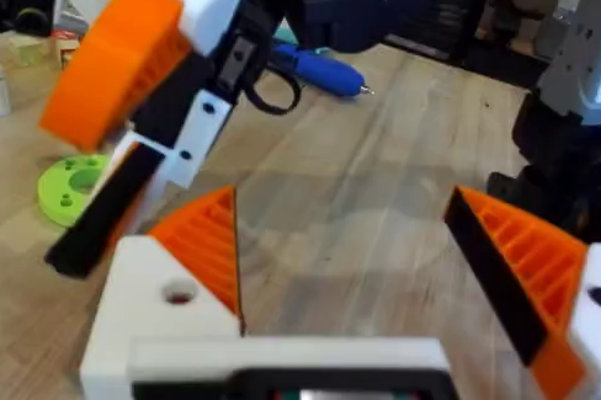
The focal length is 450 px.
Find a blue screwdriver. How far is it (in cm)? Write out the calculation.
Location: (323, 70)
Opposite edges: (313, 85), (325, 55)
Span in the image = √((325 − 313)² + (85 − 55)²) = 32 px
True span ≈ 4.7 cm
Distance = focal length × true span / span in the image = 450 × 4.7 / 32 = 66.1 cm
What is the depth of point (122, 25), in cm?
14.6
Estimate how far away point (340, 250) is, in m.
0.412
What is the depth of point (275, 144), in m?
0.541
